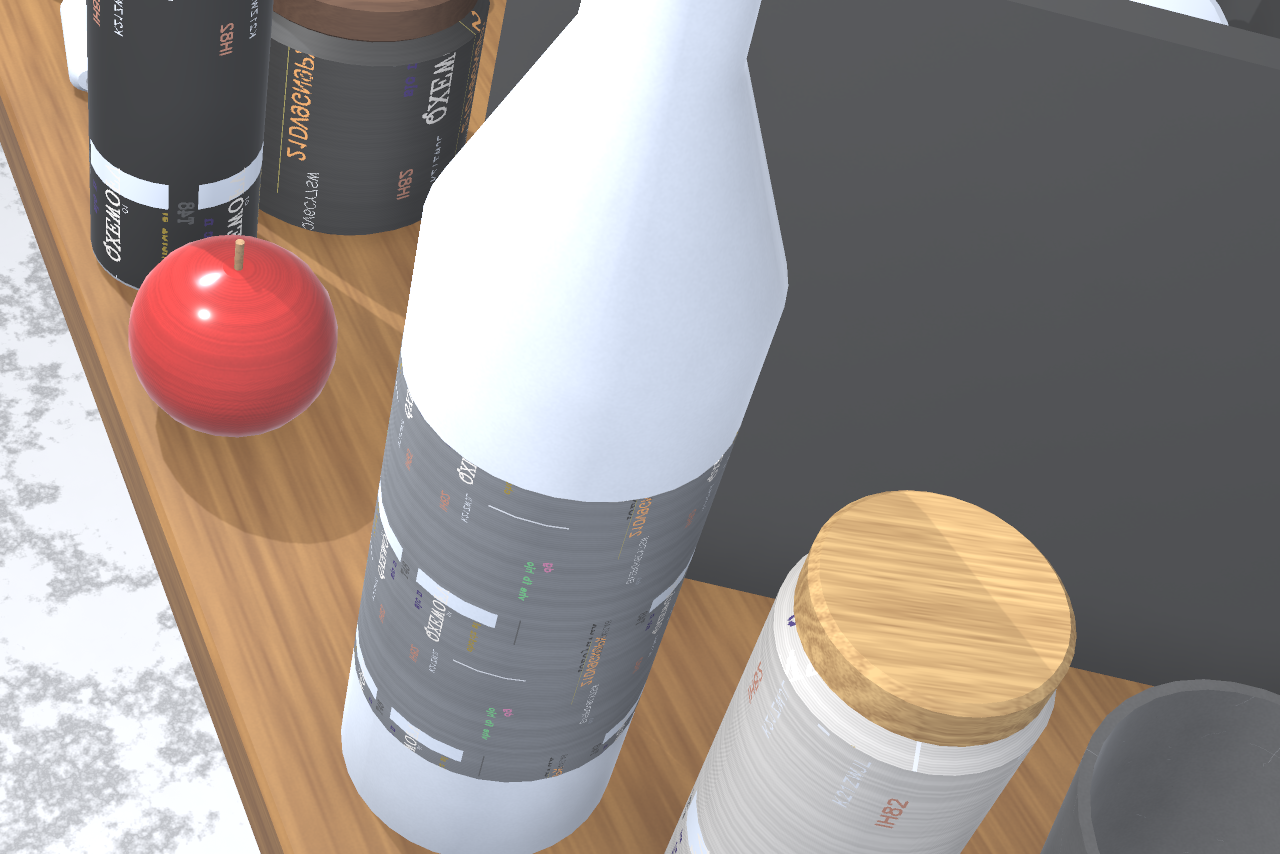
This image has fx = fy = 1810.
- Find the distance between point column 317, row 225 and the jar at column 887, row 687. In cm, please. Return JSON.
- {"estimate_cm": 32.1}
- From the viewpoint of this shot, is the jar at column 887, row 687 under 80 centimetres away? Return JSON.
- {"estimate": true}
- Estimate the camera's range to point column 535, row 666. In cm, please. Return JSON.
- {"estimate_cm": 41.2}
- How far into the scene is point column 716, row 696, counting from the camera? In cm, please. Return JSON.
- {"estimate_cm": 52.9}
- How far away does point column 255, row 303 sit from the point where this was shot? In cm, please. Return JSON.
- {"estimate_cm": 52.0}
